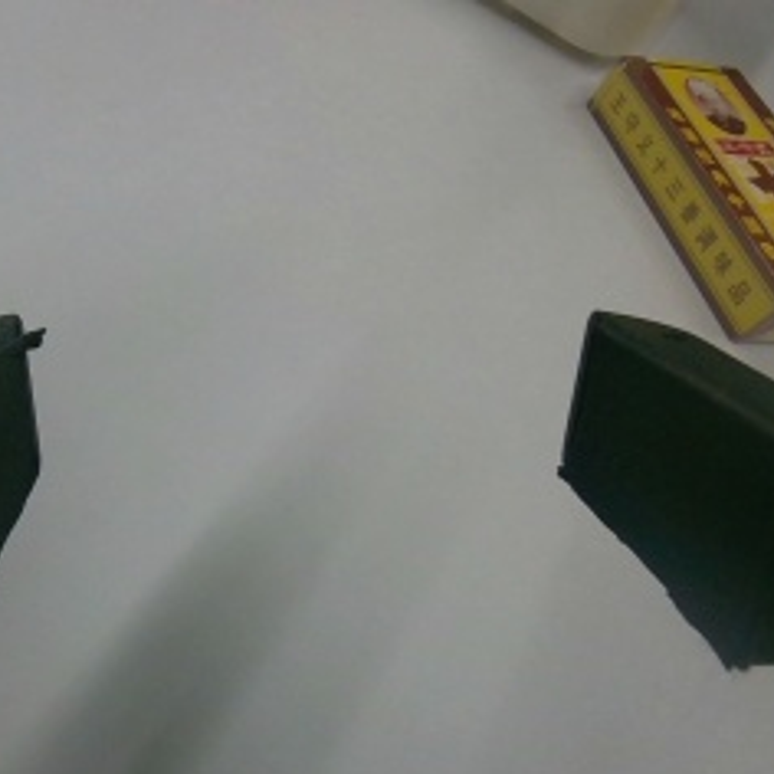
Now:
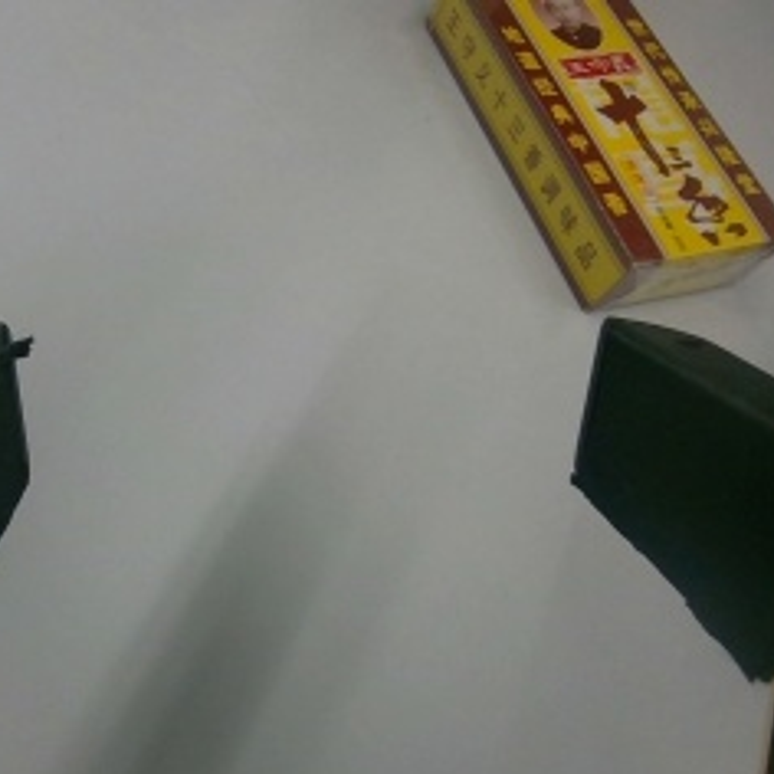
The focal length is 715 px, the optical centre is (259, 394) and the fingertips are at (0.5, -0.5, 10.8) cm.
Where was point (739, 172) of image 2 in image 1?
out of view
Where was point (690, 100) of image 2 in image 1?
out of view
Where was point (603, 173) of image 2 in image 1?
[758, 227]
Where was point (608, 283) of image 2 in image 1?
[760, 317]
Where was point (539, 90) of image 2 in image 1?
[700, 157]
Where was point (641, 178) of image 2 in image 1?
out of view
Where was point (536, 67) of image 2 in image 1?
[696, 140]
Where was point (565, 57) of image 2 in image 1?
[719, 137]
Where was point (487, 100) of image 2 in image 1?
[646, 165]
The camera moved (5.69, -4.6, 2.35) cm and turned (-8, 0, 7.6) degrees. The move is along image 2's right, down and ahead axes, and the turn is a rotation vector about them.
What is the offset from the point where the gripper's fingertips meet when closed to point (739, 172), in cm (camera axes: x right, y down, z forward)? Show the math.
Same point in image 1: out of view, so can't triangulate
Depth ~ 20.5 cm
Right of the camera ~ 13.9 cm
Down from the camera ~ -6.5 cm
Offset = (right, down, depth) - fingertips = (13.9, -6.5, 20.5) - (0.5, -0.5, 10.8) = (13.4, -6.0, 9.7) cm
If I closed now, would that point be between the fingertips? no
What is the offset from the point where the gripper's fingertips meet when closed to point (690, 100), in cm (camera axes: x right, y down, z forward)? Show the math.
Same point in image 1: out of view, so can't triangulate
Depth ~ 21.5 cm
Right of the camera ~ 13.1 cm
Down from the camera ~ -9.0 cm
Offset = (right, down, depth) - fingertips = (13.1, -9.0, 21.5) - (0.5, -0.5, 10.8) = (12.6, -8.5, 10.7) cm
If I closed now, would that point be between the fingertips? no
